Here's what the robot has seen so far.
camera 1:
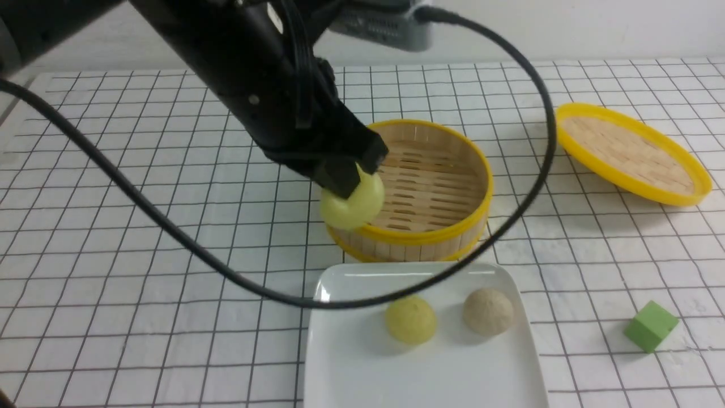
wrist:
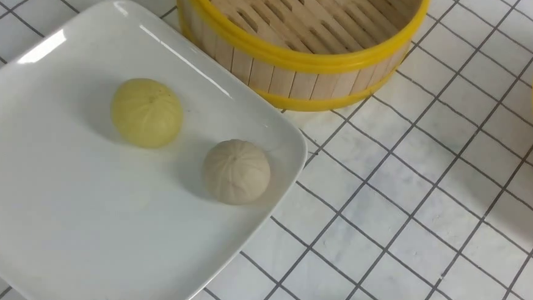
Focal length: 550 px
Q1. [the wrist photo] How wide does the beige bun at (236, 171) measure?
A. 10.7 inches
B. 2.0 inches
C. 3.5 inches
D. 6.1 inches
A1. B. 2.0 inches

